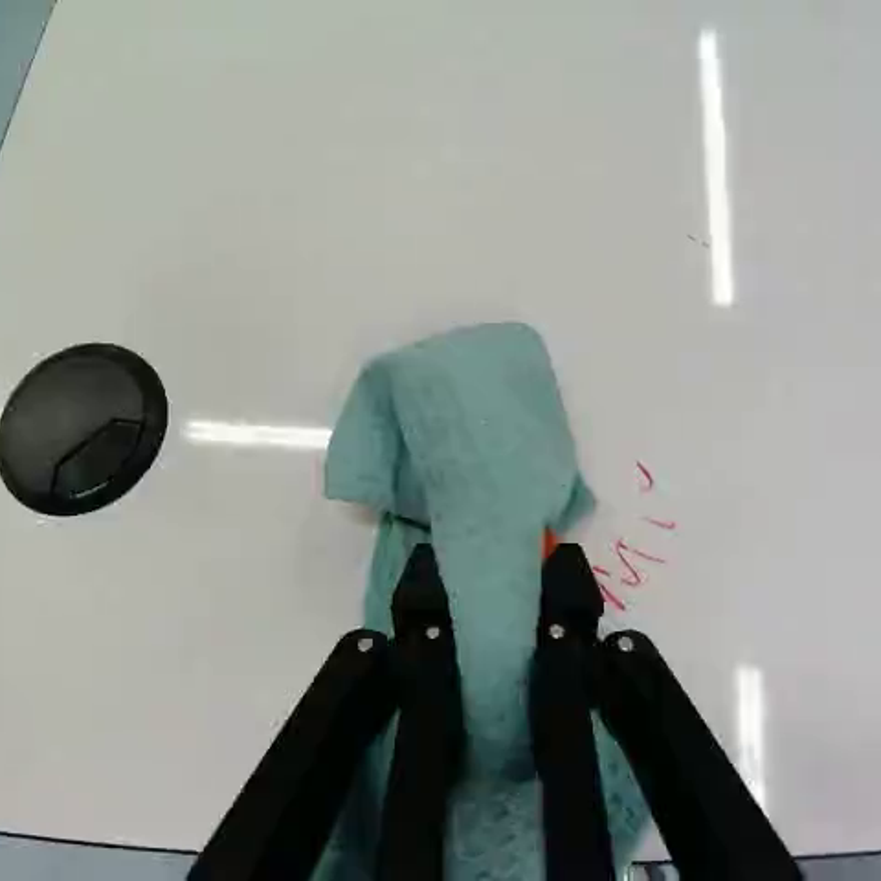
> Would you mind estimating how wide the round black cover near <81, 430> is?
(1) 175 mm
(2) 80 mm
(2)
> Let me check the distance from the green towel near <483, 457> to the round black cover near <81, 430>.
(1) 98 mm
(2) 185 mm
(3) 347 mm
(2)
